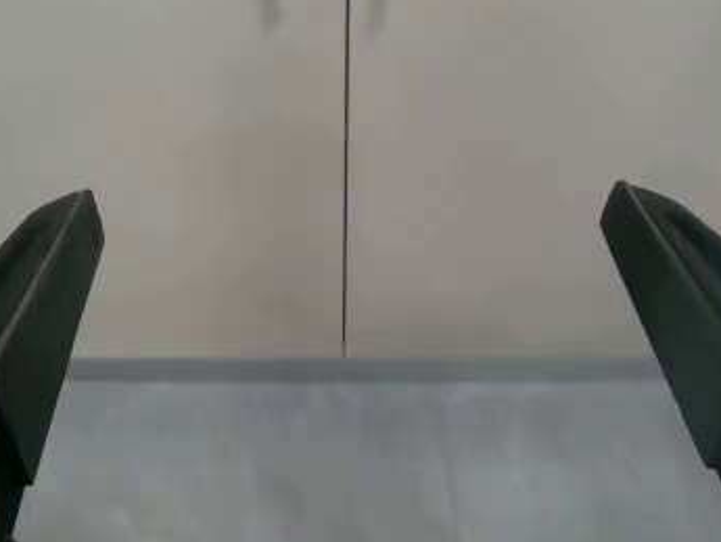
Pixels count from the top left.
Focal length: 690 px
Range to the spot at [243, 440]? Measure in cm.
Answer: 87.1 cm
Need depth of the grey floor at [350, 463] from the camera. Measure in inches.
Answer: 33.7 in
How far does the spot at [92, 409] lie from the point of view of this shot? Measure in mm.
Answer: 889 mm
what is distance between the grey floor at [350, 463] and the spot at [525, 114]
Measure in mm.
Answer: 486 mm
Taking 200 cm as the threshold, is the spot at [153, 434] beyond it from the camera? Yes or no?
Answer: No
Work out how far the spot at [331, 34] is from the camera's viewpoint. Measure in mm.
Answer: 530 mm
